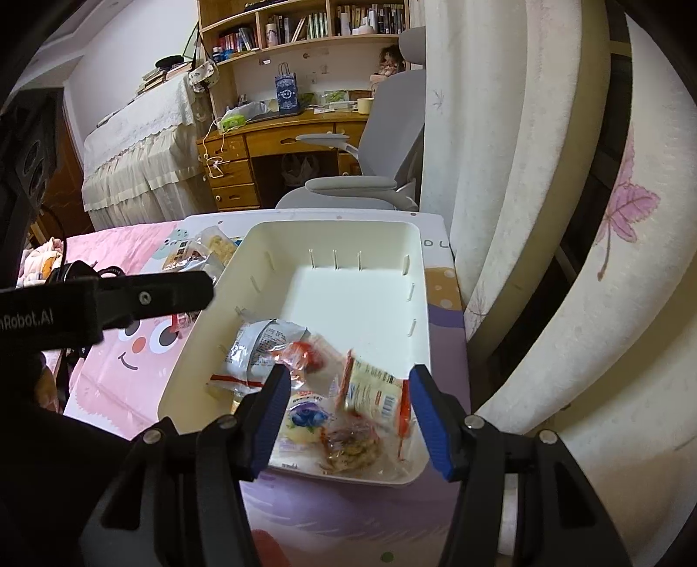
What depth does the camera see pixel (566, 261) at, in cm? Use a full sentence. From the look of it, pixel (566, 261) is 34cm from the camera.
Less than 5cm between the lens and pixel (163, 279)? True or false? false
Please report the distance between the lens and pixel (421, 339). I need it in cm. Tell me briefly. The camera sees pixel (421, 339) at a depth of 25cm.
